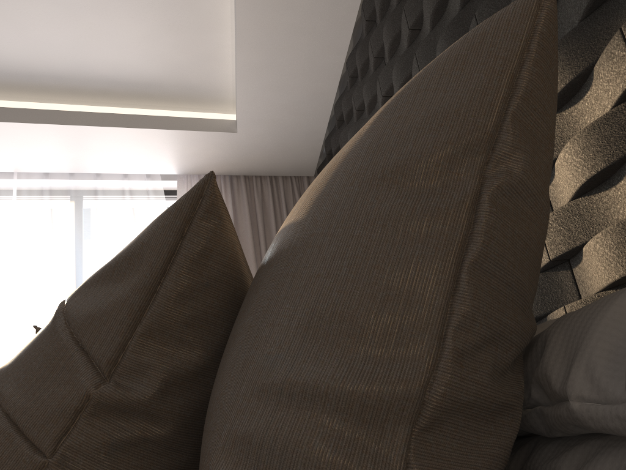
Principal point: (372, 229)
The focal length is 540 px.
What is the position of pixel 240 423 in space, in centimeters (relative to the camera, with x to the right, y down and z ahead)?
(-10, 15, 42)

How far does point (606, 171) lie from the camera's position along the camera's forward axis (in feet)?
3.34

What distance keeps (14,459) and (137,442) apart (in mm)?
114

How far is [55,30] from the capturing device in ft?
8.18

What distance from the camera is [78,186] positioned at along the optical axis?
3.34 m

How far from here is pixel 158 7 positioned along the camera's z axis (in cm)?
247

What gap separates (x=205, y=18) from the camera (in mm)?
2590

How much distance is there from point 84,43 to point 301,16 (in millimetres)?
1080

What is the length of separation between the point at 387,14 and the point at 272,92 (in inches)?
37.3

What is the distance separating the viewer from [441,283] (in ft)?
1.42

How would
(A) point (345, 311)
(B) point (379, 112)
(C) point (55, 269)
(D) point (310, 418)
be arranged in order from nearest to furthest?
(D) point (310, 418) < (A) point (345, 311) < (B) point (379, 112) < (C) point (55, 269)

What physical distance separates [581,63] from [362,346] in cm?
87

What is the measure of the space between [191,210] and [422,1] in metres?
1.49

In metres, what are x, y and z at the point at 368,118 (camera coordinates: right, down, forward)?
(-0.02, -0.53, 2.55)

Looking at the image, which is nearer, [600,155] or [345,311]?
[345,311]

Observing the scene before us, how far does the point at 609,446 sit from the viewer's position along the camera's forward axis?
1.36 feet

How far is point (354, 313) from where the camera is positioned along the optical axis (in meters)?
0.43

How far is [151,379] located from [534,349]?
39 centimetres

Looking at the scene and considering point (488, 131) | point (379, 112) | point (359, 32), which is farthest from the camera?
point (359, 32)

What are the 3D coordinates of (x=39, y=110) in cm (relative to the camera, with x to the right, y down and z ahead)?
(-176, -63, 285)

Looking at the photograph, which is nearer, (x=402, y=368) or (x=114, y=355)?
(x=402, y=368)

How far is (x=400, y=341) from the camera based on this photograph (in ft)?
1.38

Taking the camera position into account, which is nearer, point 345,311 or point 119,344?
point 345,311
